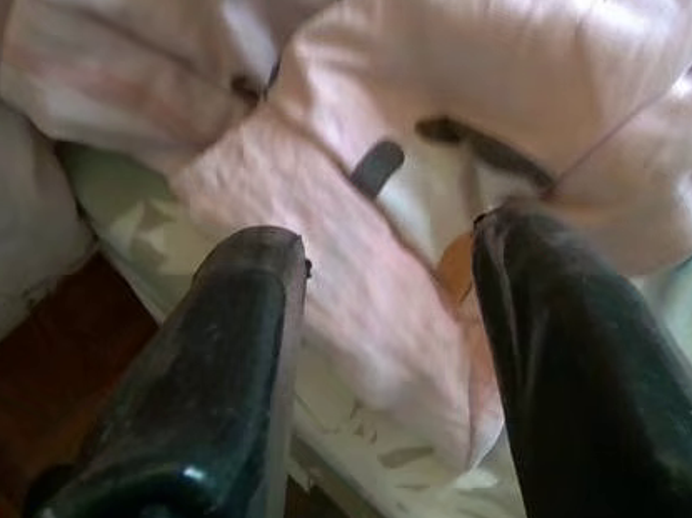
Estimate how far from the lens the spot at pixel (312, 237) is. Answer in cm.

20.2 cm.

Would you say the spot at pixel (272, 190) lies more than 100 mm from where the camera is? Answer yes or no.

Yes.

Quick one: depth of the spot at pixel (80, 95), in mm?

247 mm.

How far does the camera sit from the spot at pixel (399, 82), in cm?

20.2 cm.

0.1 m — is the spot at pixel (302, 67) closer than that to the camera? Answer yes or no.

No.

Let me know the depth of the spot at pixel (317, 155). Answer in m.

0.203 m.

